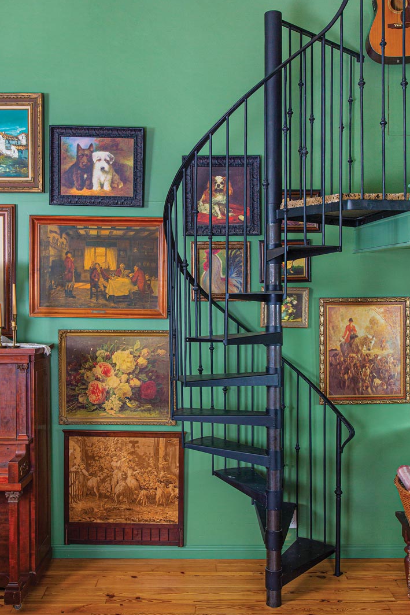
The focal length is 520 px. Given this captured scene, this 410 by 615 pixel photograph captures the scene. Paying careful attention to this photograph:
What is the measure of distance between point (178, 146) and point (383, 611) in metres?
2.90

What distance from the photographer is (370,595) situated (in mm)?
2908

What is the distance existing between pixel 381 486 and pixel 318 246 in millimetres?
1728

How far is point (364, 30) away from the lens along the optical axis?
3.19 meters

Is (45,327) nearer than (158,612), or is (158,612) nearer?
(158,612)

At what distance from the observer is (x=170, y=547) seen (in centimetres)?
332

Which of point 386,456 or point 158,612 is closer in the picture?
point 158,612

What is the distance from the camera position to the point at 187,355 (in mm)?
3363

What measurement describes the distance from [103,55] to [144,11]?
0.37m

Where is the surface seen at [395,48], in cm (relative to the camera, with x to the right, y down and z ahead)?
(118, -160, 314)

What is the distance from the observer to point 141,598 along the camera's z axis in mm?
2876

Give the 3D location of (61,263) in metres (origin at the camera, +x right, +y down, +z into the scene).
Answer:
(-0.92, -0.28, 3.30)

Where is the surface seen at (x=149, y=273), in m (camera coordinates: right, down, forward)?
(-0.35, -0.22, 3.29)

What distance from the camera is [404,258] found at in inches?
129

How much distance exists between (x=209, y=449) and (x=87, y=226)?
61.4 inches

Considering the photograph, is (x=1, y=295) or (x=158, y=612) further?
(x=1, y=295)

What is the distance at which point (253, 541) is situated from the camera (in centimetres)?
333

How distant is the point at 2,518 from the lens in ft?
9.48

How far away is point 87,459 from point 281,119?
2.39m

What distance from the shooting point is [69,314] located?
330cm

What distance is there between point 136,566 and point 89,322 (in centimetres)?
153
